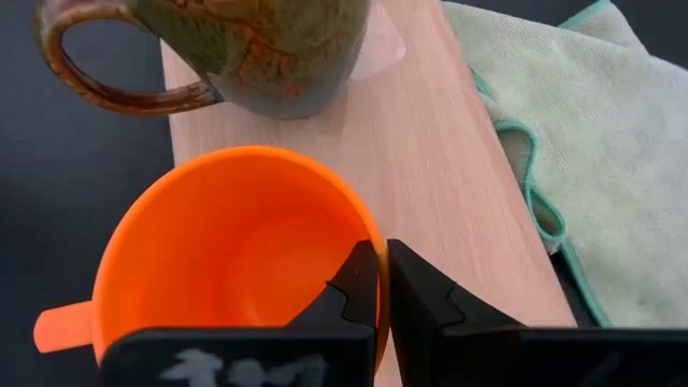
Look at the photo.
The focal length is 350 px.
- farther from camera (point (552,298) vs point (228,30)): point (552,298)
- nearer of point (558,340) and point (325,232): point (558,340)
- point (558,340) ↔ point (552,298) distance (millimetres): 181
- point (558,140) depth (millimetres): 238
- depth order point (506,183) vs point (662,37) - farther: point (662,37)
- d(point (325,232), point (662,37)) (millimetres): 334
